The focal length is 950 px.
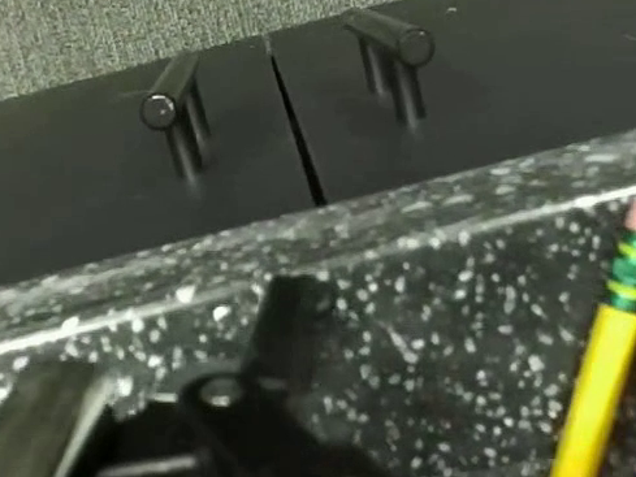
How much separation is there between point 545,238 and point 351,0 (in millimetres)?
890

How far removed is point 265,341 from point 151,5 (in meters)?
0.92

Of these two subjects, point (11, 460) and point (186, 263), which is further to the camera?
point (186, 263)

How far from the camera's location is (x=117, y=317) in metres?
0.16

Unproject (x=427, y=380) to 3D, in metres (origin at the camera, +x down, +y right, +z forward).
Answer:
(0.025, 0.019, 0.168)

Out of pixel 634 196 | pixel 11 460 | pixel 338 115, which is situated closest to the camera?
pixel 11 460

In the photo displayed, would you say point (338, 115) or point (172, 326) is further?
point (338, 115)

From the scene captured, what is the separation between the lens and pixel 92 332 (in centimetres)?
16.3

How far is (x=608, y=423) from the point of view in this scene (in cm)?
16.1

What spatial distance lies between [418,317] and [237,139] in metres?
0.24

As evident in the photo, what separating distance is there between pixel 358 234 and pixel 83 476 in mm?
76

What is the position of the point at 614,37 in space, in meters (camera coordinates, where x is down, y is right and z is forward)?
(-0.085, 0.126, 0.403)

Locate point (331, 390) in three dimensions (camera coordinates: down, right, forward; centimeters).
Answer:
(2.7, 0.2, 16.8)

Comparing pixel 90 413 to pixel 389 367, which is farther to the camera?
pixel 389 367

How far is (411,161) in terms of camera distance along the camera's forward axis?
28.1 centimetres

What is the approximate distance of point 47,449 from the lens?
10.9 cm

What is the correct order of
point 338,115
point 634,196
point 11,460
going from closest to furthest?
point 11,460 → point 634,196 → point 338,115

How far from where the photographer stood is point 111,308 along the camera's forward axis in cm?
16.5

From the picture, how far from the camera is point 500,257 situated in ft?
0.53

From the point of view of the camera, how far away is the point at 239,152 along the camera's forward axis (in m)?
0.36

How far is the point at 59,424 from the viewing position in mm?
114

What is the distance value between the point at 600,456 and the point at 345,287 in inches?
2.05

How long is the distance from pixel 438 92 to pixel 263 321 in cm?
24.3
